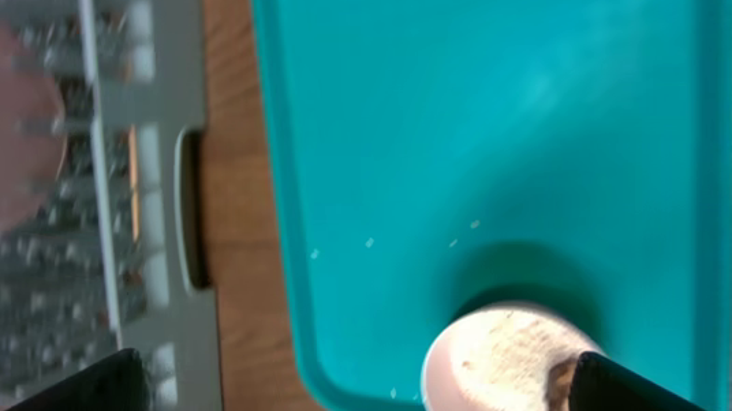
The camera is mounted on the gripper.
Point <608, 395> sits 81 mm from the camera.
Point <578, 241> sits 299 mm from the camera.
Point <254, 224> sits 402 mm from the camera.
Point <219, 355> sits 436 mm from the camera.
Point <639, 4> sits 266 mm from the camera.
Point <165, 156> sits 376 mm from the camera.
